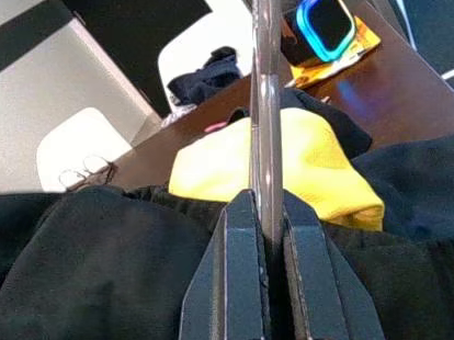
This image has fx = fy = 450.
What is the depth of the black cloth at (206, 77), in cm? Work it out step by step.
True span ≈ 17.2 cm
Edges: (176, 97), (236, 58)
Apparent span = √((236 − 176)² + (97 − 58)²) = 72 px
Depth = focal length × true span / apparent span = 450 × 17.2 / 72 = 107.5 cm
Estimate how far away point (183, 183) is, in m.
0.23
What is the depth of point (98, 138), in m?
1.01
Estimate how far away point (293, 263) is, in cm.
7.9
